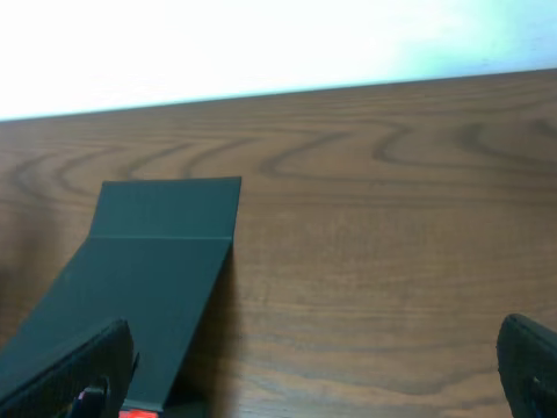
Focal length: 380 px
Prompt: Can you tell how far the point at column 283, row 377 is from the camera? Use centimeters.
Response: The depth is 36.5 cm.

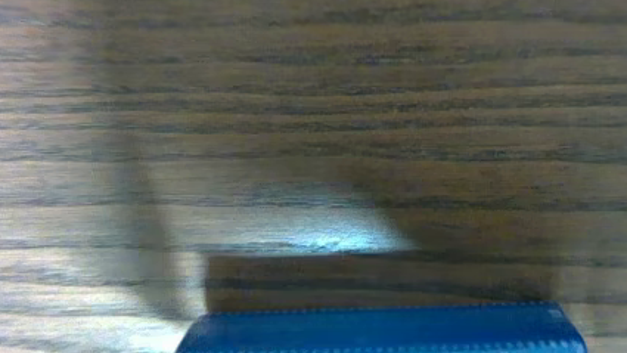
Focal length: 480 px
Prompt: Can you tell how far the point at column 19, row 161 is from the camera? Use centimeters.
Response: The depth is 10.8 cm.

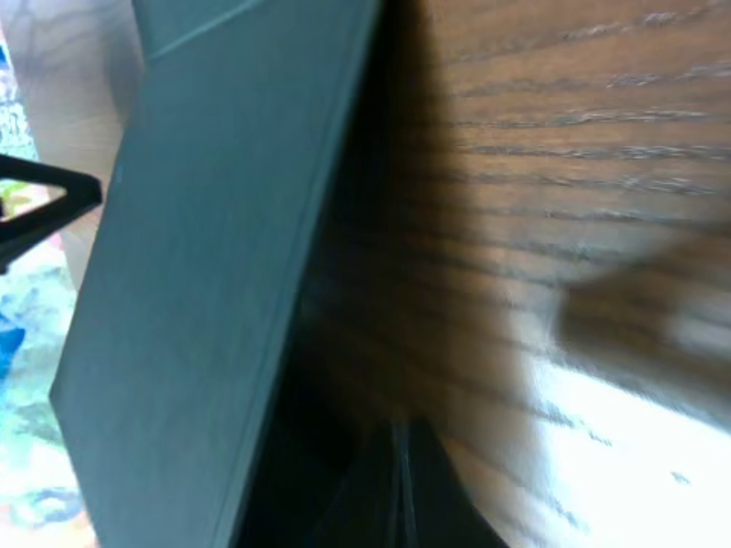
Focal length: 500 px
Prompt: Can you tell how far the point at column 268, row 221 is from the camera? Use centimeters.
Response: The depth is 11.8 cm.

